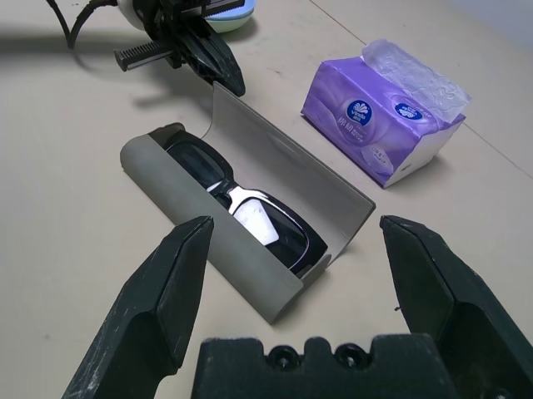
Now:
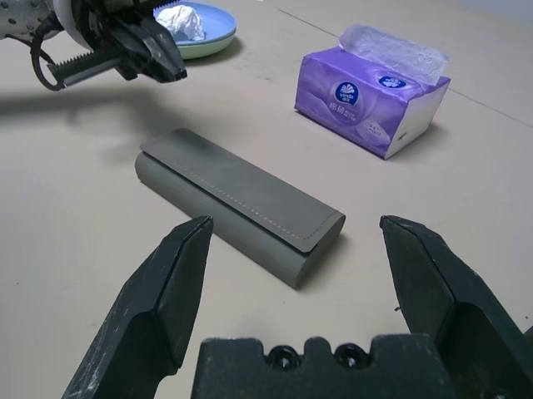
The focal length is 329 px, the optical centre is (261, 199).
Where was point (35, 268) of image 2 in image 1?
out of view
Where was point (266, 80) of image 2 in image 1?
[277, 73]
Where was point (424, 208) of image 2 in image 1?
hidden
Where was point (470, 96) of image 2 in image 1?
[477, 130]
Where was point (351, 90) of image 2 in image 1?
[365, 110]
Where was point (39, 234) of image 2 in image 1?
[0, 218]
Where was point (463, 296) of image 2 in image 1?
on the gripper
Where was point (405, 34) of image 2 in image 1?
[423, 48]
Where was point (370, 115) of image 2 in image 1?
[378, 140]
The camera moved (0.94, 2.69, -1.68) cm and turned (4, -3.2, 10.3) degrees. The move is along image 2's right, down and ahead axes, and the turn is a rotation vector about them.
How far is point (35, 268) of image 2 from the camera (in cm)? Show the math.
Match in image 1: out of view, so can't triangulate
Depth ≈ 18.9 cm
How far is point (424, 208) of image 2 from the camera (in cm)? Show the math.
Match in image 1: hidden, so can't triangulate
Depth ≈ 26.3 cm
